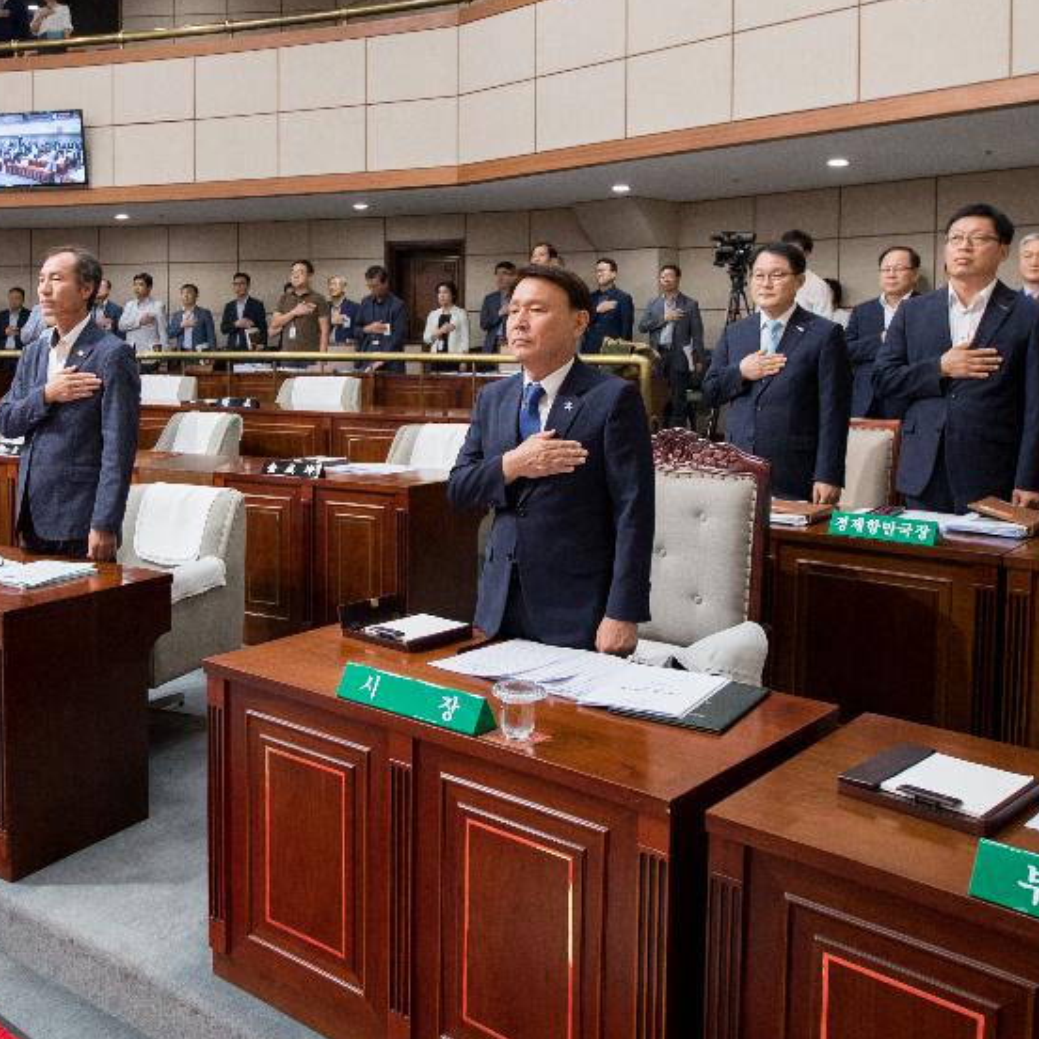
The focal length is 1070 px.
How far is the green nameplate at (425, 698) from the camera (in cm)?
180.6
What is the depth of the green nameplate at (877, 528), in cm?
297.1
